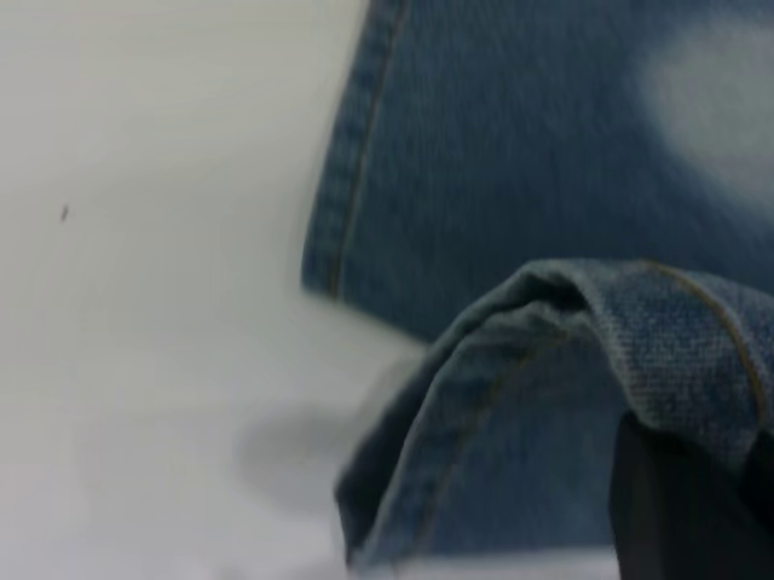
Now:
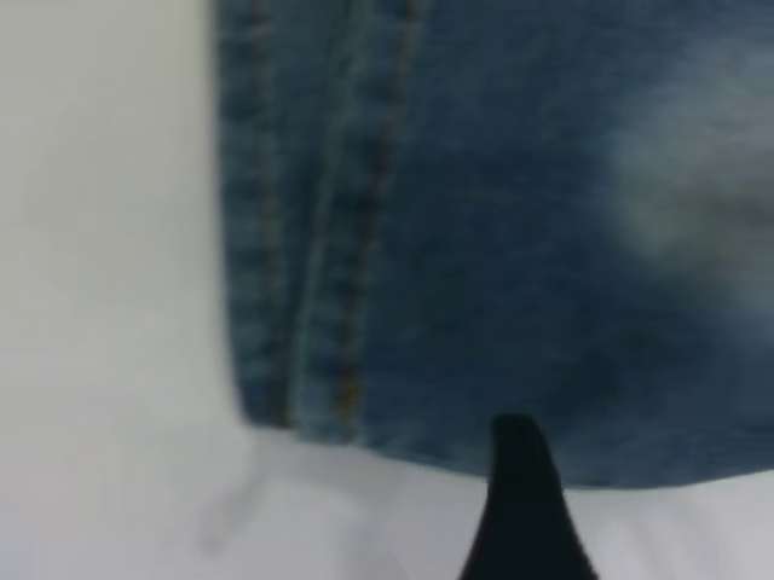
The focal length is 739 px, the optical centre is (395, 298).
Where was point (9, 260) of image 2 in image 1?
[132, 91]
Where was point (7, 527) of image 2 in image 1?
[43, 281]
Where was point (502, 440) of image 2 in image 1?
on the gripper
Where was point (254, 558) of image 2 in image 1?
[242, 361]
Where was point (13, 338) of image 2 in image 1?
[111, 145]
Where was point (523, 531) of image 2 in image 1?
on the gripper
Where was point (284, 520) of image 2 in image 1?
[278, 337]
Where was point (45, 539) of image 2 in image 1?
[71, 299]
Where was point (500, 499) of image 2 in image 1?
on the gripper
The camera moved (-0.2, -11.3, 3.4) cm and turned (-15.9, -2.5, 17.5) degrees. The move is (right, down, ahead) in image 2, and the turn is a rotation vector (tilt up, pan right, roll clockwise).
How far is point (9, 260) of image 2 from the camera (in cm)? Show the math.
Match in image 1: (132, 91)
Lens distortion: small
Without the rotation = (132, 91) rotated by (15.9, 2.5, -17.5) degrees = (54, -48)
Shift in y = -48 - 260 = -308 px
Pixels from centre = -48 - 298 = -346 px
Depth = (focal length * move down - pixels from centre * move ahead) / shift = (739 * (-11.3) - (-346) * 3.4) / (-308) = (-8350.7 - (-1176.4)) / (-308) = -7174.3 / (-308) = 23.3 cm
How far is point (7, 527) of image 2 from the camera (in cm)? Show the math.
Match in image 1: (43, 281)
Lens distortion: small
Without the rotation = (43, 281) rotated by (15.9, 2.5, -17.5) degrees = (53, 180)
Shift in y = 180 - 527 = -347 px
Pixels from centre = 180 - 298 = -118 px
Depth = (focal length * move down - pixels from centre * move ahead) / shift = (739 * (-11.3) - (-118) * 3.4) / (-347) = (-8350.7 - (-401.2)) / (-347) = -7949.5 / (-347) = 22.9 cm
